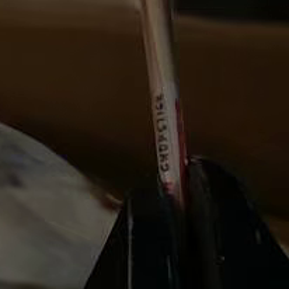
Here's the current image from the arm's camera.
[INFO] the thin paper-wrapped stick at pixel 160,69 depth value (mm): 96
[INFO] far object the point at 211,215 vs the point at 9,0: point at 9,0
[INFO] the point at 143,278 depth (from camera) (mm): 73
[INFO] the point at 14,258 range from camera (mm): 304
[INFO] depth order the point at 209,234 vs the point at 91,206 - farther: point at 91,206
